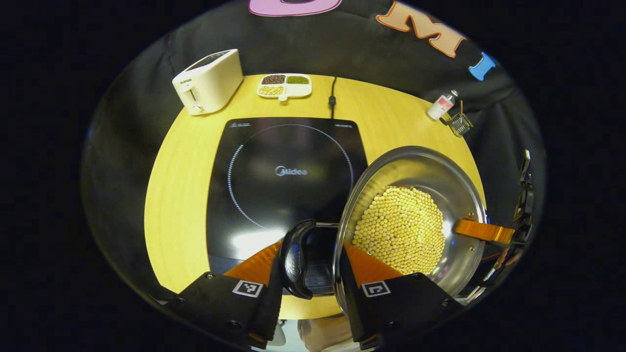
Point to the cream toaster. (208, 80)
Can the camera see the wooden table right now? Yep
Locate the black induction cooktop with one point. (288, 171)
